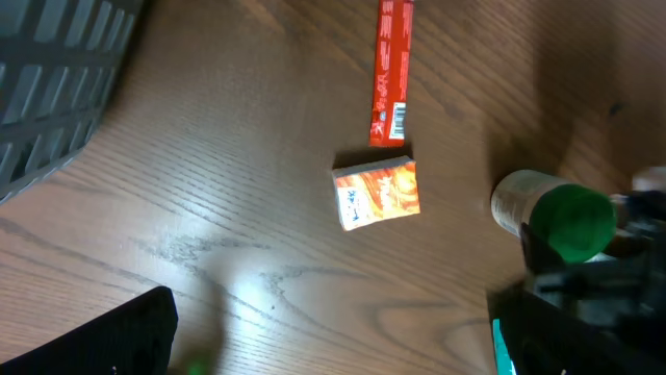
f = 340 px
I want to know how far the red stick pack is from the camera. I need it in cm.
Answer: Somewhere near 28.6 centimetres.
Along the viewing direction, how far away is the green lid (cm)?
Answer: About 27.7 centimetres.
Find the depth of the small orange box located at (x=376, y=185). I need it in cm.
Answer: It's roughly 29.5 centimetres from the lens.
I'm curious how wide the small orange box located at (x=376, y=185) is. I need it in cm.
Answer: Around 5.1 centimetres across.
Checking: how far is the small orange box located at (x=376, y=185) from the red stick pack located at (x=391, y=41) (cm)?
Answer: approx 12.4 centimetres
